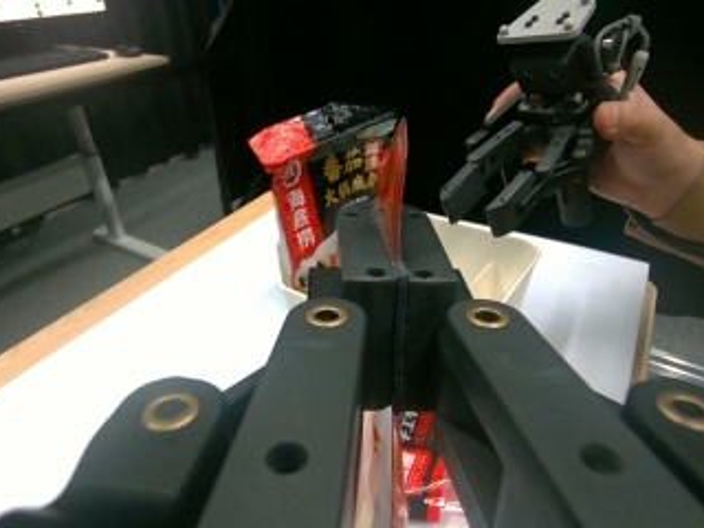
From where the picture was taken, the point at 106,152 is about 2338mm away.
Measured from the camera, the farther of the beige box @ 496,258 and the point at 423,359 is the beige box @ 496,258.
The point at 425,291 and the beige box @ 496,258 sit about 421mm from each other.
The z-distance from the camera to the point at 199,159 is 2757mm.
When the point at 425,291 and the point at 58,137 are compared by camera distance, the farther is the point at 58,137.
